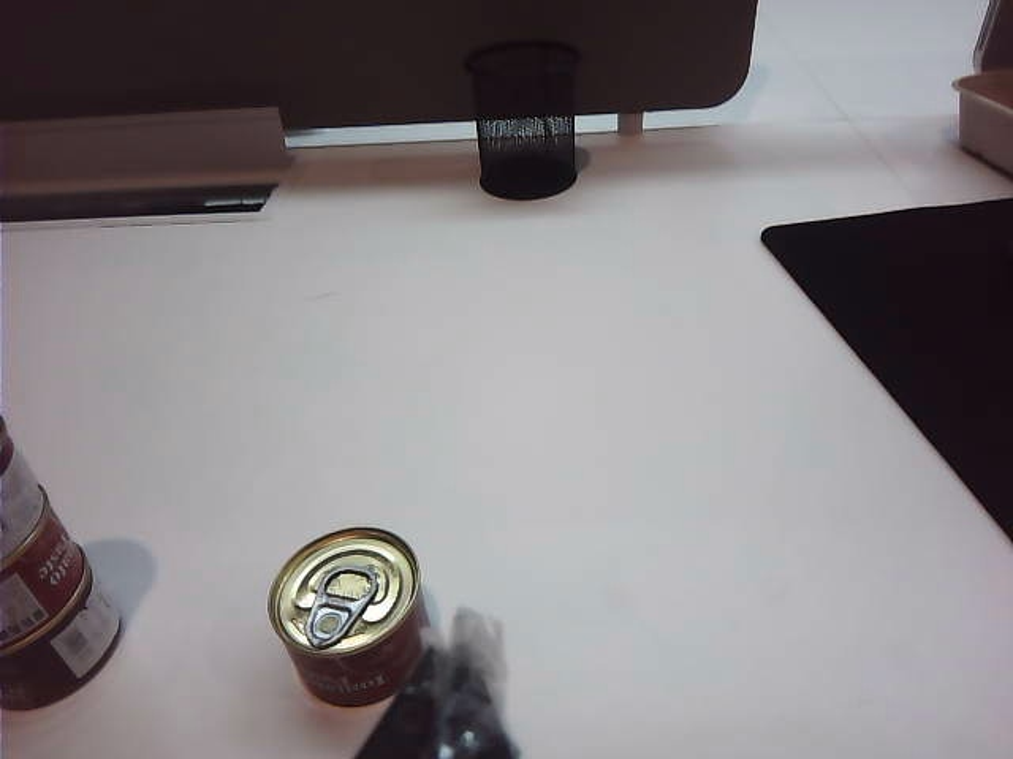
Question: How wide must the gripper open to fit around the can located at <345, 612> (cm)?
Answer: 4.9 centimetres.

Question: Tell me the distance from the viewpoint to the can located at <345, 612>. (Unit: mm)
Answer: 256 millimetres.

